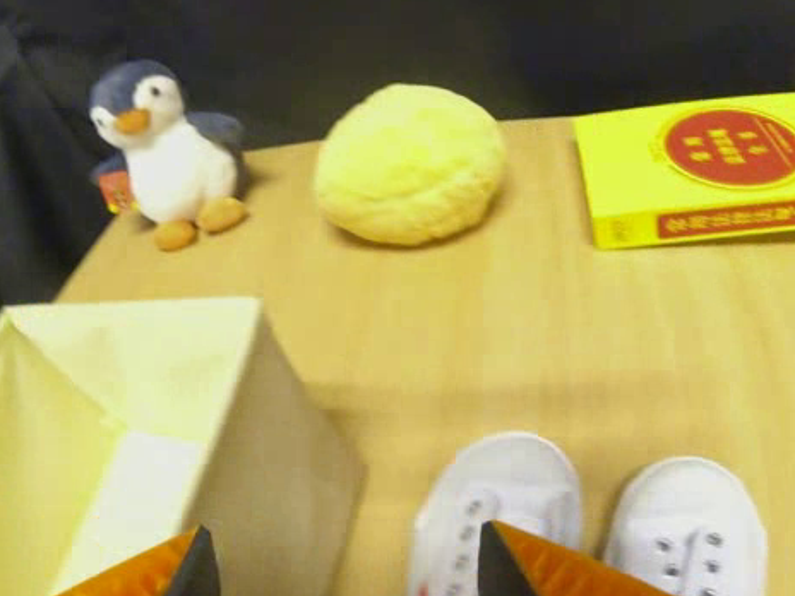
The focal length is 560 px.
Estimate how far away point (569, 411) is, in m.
0.33
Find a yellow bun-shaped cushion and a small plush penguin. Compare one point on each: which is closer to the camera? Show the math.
Yellow bun-shaped cushion: pixel (406, 177), depth: about 40.8 cm
Small plush penguin: pixel (177, 143), depth: about 52.2 cm
Comparison: 40.8 < 52.2
Answer: yellow bun-shaped cushion
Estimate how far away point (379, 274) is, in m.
0.46
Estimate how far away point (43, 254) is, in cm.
93.7
